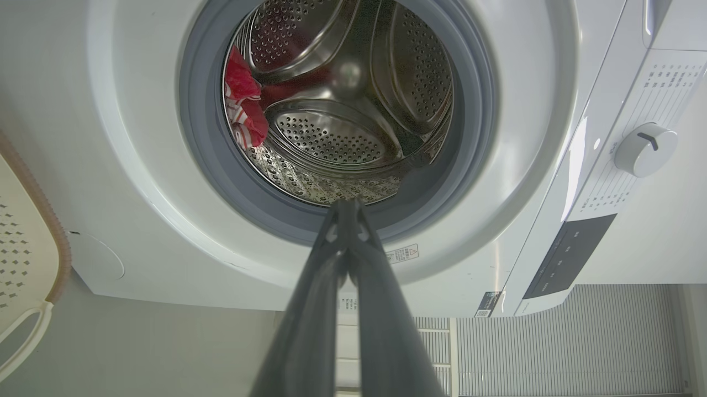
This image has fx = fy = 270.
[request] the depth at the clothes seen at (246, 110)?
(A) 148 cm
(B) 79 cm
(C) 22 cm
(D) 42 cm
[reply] D
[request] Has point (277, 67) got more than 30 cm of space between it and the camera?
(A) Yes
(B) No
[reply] A
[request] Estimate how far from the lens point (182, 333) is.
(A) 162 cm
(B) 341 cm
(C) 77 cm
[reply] C
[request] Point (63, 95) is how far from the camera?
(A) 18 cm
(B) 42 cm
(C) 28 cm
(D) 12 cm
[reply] C
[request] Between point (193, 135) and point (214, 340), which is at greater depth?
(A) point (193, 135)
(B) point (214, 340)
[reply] B
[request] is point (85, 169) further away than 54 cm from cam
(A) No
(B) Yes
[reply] A
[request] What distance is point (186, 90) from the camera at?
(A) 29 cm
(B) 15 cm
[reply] A
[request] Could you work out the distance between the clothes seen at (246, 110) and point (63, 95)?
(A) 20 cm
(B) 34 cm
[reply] A
